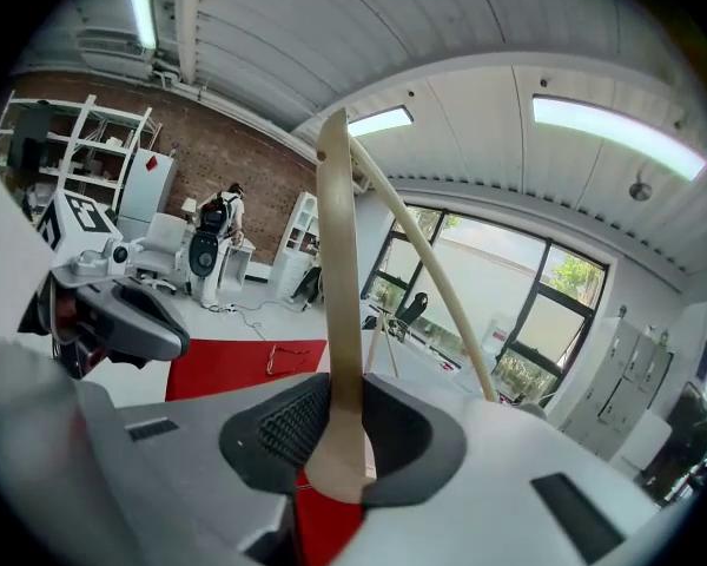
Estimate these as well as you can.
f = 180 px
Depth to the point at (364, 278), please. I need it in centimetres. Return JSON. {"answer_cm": 365.0}
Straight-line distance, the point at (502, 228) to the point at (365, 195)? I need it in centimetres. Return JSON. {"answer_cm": 283.0}
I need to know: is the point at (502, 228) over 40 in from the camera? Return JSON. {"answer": true}
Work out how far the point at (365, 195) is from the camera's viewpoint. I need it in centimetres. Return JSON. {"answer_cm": 385.6}
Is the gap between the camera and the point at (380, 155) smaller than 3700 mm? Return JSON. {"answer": true}
